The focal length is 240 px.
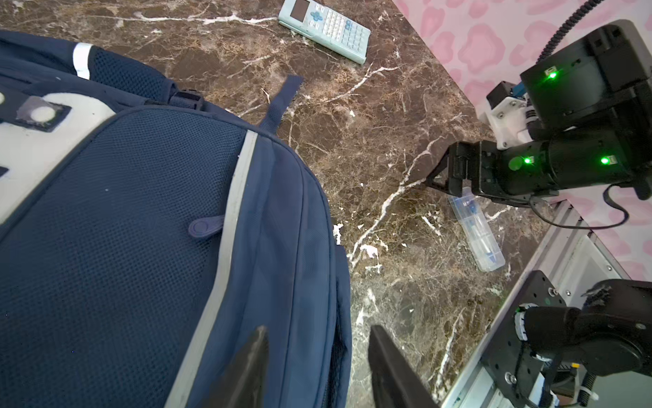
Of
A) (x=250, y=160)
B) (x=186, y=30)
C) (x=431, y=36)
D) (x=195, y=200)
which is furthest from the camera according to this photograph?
(x=431, y=36)

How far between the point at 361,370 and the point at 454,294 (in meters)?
0.17

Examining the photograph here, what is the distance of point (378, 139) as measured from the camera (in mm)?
394

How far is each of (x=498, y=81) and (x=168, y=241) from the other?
66.5 cm

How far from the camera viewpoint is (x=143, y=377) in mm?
119

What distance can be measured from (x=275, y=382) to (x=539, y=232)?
542 mm

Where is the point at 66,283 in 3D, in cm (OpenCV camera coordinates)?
(-13.7, 3.9, 12.0)

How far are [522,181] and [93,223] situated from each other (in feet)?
1.27

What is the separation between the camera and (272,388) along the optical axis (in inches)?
5.21

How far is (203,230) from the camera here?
0.16 meters

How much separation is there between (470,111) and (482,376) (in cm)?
44.9

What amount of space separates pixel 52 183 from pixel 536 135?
16.39 inches

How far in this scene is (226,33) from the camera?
0.35 m

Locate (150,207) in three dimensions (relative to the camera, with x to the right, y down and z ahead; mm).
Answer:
(-115, 2, 151)

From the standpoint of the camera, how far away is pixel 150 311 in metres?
0.13

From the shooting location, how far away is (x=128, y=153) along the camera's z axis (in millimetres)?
159

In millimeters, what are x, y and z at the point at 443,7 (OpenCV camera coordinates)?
(263, -412, 538)

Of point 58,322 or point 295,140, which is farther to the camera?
point 295,140

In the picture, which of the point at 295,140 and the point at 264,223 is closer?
the point at 264,223

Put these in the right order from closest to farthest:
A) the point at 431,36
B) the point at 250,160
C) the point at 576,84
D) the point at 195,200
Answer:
1. the point at 195,200
2. the point at 250,160
3. the point at 576,84
4. the point at 431,36

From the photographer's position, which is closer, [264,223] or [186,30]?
[264,223]

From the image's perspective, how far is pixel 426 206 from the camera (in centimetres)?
38.3

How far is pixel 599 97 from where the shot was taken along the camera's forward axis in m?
0.20
